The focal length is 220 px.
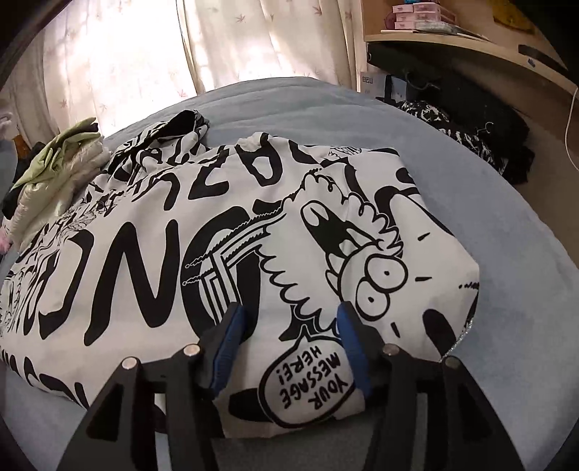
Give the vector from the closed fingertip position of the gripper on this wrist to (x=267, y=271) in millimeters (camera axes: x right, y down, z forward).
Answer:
(-15, -24, 1)

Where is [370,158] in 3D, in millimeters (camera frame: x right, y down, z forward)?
(73, -84, 183)

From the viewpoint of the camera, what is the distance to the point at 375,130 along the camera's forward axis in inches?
11.31

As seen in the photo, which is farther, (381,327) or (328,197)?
(328,197)

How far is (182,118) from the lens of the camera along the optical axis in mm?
336

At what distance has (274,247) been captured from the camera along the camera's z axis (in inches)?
5.52

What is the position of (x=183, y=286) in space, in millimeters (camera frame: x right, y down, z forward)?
(-67, 22, 126)

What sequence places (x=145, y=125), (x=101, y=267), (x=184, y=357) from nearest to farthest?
1. (x=184, y=357)
2. (x=101, y=267)
3. (x=145, y=125)

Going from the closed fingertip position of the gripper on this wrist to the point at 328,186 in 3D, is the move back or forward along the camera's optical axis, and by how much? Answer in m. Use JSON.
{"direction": "forward", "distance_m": 0.040}

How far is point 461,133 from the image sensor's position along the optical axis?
43.0cm

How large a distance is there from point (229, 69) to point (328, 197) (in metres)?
1.15

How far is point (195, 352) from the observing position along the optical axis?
0.07 meters

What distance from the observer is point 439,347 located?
0.08m

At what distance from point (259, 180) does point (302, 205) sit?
2.07 inches

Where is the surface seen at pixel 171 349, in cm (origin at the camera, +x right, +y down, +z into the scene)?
(-6.5, 5.4, 10.0)

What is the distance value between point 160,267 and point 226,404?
99mm

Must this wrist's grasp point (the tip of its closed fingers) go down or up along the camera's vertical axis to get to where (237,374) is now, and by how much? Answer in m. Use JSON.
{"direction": "down", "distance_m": 0.022}

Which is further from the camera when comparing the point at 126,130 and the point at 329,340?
the point at 126,130

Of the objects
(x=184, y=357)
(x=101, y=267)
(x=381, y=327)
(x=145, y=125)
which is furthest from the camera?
(x=145, y=125)

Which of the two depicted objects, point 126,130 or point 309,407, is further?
point 126,130

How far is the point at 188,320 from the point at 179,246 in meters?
0.06

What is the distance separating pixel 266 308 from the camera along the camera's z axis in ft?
0.38

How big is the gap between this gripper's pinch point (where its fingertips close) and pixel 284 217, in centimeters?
6.5

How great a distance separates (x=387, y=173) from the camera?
0.17 metres

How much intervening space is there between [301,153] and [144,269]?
177mm

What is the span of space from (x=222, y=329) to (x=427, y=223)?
0.13 meters

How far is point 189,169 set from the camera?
203mm
